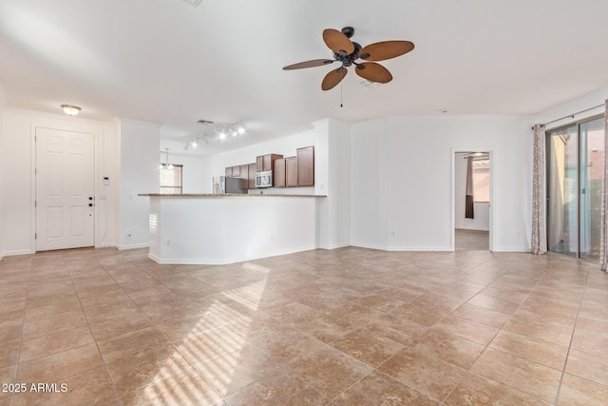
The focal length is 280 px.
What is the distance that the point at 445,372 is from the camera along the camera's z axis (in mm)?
1720

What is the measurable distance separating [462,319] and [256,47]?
340cm

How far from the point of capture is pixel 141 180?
19.8 feet

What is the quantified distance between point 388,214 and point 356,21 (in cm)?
398

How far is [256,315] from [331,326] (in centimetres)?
70

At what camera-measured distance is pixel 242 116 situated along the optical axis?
5.72 metres

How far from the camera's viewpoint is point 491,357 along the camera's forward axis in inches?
74.5

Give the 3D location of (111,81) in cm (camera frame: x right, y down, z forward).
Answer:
(-273, -172, 397)

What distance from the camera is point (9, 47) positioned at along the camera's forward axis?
3.08m

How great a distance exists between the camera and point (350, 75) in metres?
3.78

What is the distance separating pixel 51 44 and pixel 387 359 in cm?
441

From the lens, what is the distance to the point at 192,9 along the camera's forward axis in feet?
8.14

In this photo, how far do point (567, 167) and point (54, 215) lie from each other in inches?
389

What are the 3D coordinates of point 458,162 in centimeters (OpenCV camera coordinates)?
(515, -136, 936)

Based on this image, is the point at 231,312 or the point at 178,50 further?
the point at 178,50

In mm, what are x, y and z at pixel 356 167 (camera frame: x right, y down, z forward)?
(1194, -796, 6348)

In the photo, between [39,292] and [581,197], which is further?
[581,197]

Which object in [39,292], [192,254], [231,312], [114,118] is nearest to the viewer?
[231,312]

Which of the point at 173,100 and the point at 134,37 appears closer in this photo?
the point at 134,37

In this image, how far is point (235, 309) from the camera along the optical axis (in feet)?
8.84

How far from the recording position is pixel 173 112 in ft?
17.8

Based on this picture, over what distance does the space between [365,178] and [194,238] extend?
3.72 m

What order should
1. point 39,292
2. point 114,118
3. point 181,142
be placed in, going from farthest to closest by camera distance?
1. point 181,142
2. point 114,118
3. point 39,292
